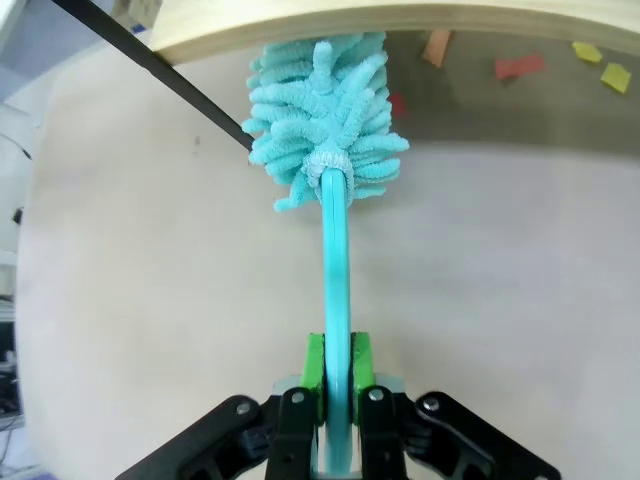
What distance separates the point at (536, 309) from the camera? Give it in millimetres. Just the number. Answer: 202
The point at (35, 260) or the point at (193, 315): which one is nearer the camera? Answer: point at (193, 315)
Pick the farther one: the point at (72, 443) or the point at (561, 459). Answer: point at (72, 443)
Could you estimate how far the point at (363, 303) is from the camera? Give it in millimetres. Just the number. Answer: 248
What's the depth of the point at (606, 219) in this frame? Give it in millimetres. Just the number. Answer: 187
